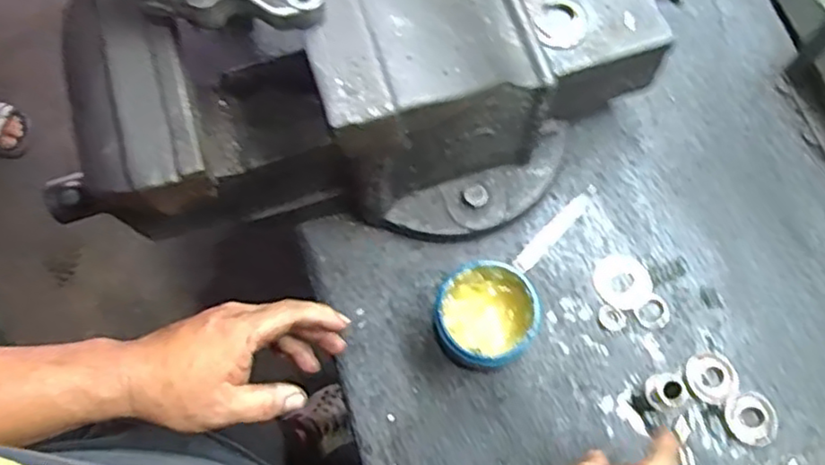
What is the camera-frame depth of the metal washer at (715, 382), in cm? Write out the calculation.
Opposite edges: (685, 378), (739, 378)
Real span across the view ≈ 5.2 cm
Span in pixels = 739 - 685 = 54 px
Focal length ≈ 680 px
Distance = focal length × real span / span in pixels = 680 × 5.2 / 54 = 65.5 cm
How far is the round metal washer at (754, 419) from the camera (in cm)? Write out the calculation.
Opposite edges: (724, 419), (777, 419)
Real span across the view ≈ 5.0 cm
Span in pixels = 777 - 724 = 53 px
Distance = focal length × real span / span in pixels = 680 × 5.0 / 53 = 64.2 cm
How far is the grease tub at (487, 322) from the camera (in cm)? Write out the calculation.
Opposite edges: (487, 260), (487, 371)
Real span across the view ≈ 10.3 cm
Span in pixels = 371 - 260 = 111 px
Distance = focal length × real span / span in pixels = 680 × 10.3 / 111 = 63.1 cm
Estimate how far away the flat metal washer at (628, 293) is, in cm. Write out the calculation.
Opposite edges: (592, 282), (652, 282)
Real span across the view ≈ 6.0 cm
Span in pixels = 652 - 592 = 60 px
Distance = focal length × real span / span in pixels = 680 × 6.0 / 60 = 68.0 cm
